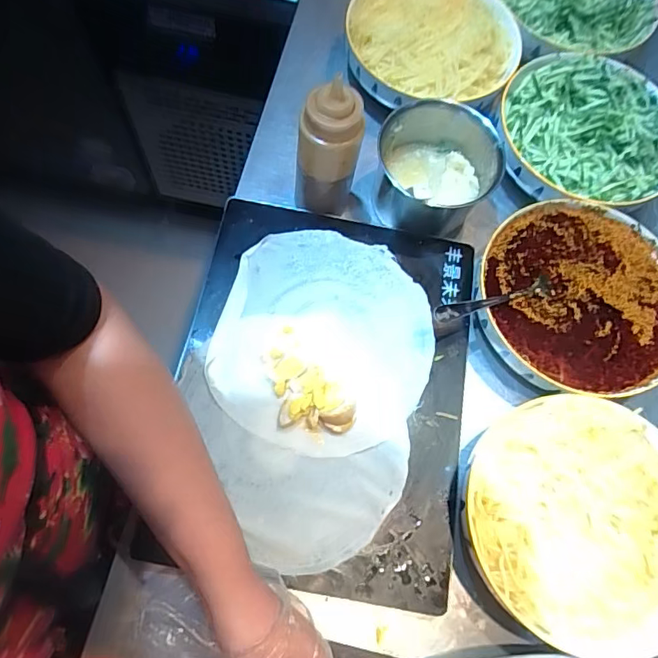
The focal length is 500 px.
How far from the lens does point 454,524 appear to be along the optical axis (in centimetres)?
48.6

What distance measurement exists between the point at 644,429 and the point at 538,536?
5.92 inches

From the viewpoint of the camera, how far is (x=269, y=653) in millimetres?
320

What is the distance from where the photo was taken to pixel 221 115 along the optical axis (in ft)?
3.278

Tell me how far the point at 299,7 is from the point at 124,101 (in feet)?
1.710

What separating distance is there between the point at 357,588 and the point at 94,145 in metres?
1.191

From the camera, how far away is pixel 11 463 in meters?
0.249

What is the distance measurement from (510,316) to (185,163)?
3.038 feet

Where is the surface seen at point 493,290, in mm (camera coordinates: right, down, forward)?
(178, -42, 545)

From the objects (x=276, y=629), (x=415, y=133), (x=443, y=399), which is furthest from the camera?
(x=415, y=133)

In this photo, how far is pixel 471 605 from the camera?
0.485 meters

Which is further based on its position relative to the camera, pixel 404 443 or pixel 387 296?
pixel 387 296

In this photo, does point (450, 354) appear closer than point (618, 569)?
No

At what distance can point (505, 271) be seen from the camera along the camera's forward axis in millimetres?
553

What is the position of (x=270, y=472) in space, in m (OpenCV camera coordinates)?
(-0.057, 0.141, 0.483)

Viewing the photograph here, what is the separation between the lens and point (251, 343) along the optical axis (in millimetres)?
520

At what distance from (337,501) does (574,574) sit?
0.214 m

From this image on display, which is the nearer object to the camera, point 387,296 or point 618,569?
point 618,569

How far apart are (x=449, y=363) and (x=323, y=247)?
0.192 metres

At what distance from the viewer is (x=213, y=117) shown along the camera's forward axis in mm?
1009

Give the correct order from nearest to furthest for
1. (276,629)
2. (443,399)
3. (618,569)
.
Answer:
(276,629) < (618,569) < (443,399)

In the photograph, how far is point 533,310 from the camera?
538 mm

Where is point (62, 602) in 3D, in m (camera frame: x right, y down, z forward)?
(-0.201, 0.206, 0.366)
